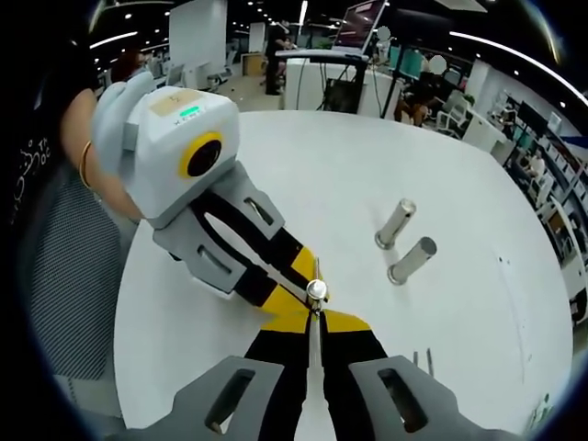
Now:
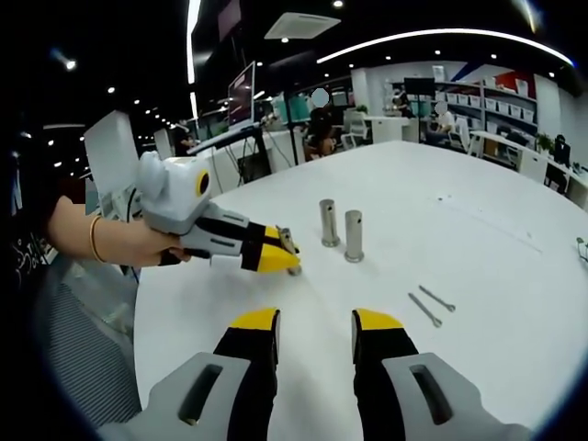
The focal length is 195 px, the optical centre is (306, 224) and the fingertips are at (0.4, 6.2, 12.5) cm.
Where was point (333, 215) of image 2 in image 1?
[407, 221]
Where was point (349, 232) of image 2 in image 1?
[411, 254]
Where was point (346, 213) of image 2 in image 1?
[423, 239]
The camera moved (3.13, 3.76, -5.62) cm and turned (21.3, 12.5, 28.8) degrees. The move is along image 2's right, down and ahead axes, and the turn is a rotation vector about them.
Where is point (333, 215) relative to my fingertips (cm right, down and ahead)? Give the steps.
In image 1: (407, 221)
Lens distortion: too large to triangulate
Estimated depth: about 25.2 cm
Right of the camera = (x - centre x) * depth / focal length = (333 - 306) * 25.2 / 195 = 3.5 cm
Down from the camera = (y - centre y) * depth / focal length = (215 - 224) * 25.2 / 195 = -1.2 cm
Offset = (right, down, depth) - fingertips = (3.5, -1.2, 25.2) - (0.4, 6.2, 12.5) = (3.1, -7.4, 12.7) cm
Would closing now pinch that exact spot? no
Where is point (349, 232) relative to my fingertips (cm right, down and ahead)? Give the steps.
In image 1: (411, 254)
Lens distortion: significant, but it mostly cancels in the depth
Without the rotation = (411, 254) rotated by (-21.3, -12.5, -28.8) degrees = (387, 280)
Parallax in y = 280 - 232 = 48 px
Pixels from centre = 280 - 224 = 56 px
Depth = (focal length * move down - pixels from centre * move ahead) / parallax = (195 * 3.76 - 56 * (-5.62)) / 48 = (733.2 - (-314.72)) / 48 = 1047.92 / 48 = 21.8 cm
Right of the camera = (x - centre x) * depth / focal length = (349 - 306) * 21.8 / 195 = 4.8 cm
Down from the camera = (y - centre y) * depth / focal length = (232 - 224) * 21.8 / 195 = 0.9 cm
Offset = (right, down, depth) - fingertips = (4.8, 0.9, 21.8) - (0.4, 6.2, 12.5) = (4.4, -5.3, 9.3) cm
Would closing now pinch that exact spot? no
